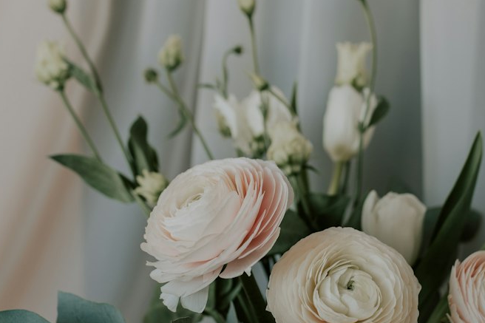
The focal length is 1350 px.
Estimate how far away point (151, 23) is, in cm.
103.8
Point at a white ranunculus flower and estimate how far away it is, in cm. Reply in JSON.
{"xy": [343, 301], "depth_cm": 73.3}
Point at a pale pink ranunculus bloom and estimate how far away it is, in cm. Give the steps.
Location: (214, 225)
Opposite edges: (160, 298), (273, 163)
Size in pixels = sqrt((273 - 160)^2 + (298 - 163)^2) = 176 px
Real size: about 9.4 cm
Depth = focal length * real size / size in pixels = 1350 * 9.4 / 176 = 72.1 cm
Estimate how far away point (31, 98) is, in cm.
99.7
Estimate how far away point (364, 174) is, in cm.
101.1
